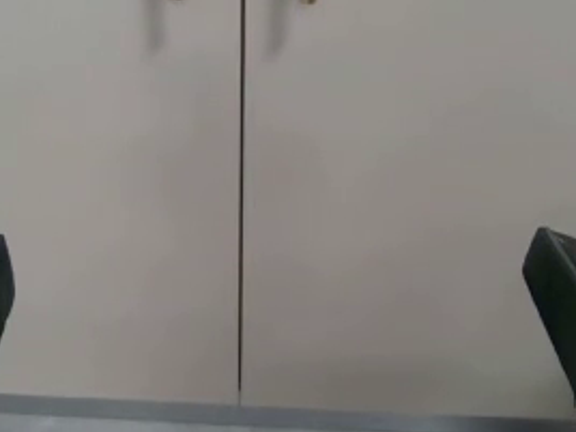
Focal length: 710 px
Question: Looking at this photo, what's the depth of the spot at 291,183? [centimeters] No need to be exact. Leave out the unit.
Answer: 54

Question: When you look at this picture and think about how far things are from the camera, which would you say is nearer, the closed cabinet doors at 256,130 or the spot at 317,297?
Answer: closed cabinet doors at 256,130

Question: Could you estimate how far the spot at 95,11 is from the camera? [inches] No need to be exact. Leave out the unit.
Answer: 18

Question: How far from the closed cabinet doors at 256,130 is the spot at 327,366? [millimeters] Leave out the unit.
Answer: 271

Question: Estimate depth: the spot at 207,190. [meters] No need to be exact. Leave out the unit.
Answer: 0.54

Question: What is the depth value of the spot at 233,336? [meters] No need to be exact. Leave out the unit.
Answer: 0.65

